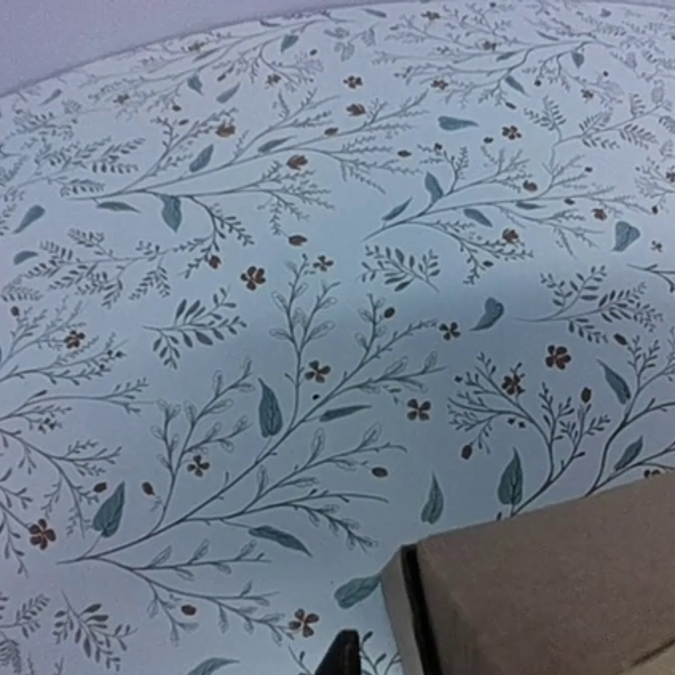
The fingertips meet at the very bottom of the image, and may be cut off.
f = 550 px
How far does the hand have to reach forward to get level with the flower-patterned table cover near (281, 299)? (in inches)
10 inches
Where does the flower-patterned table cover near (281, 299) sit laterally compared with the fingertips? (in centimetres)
Left by 8 centimetres
